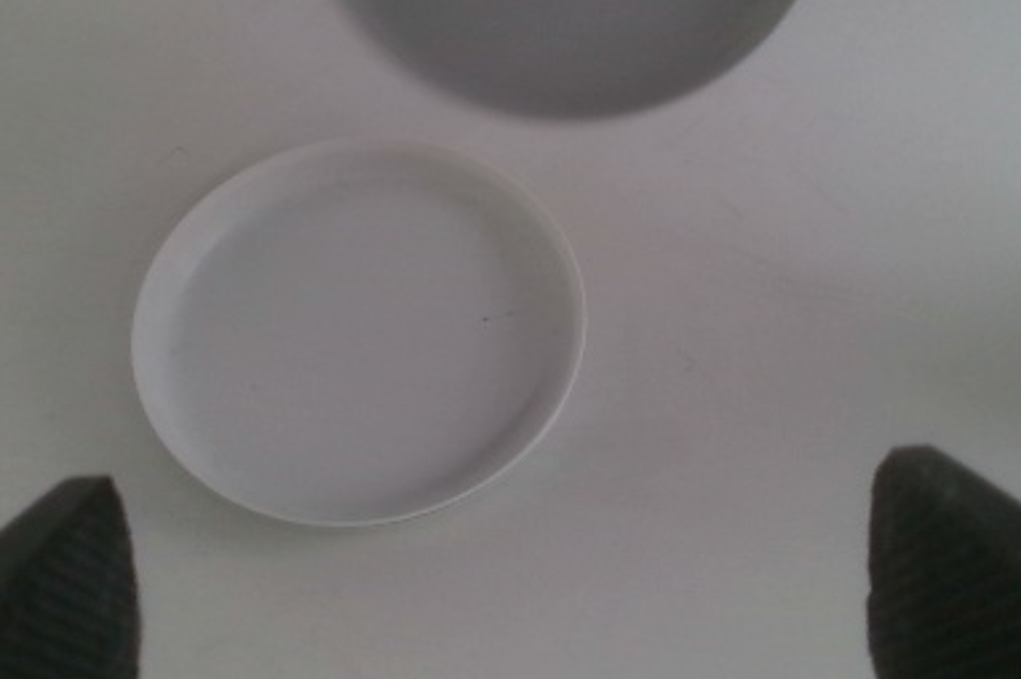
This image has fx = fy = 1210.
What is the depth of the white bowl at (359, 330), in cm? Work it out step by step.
True size ~ 18.7 cm
Opposite edges: (132, 334), (584, 334)
Apparent size = 584 - 132 = 452 px
Depth = focal length * true size / apparent size = 1210 * 18.7 / 452 = 50.1 cm
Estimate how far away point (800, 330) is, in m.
0.520
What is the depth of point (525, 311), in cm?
52.6
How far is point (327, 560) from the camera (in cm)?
46.1
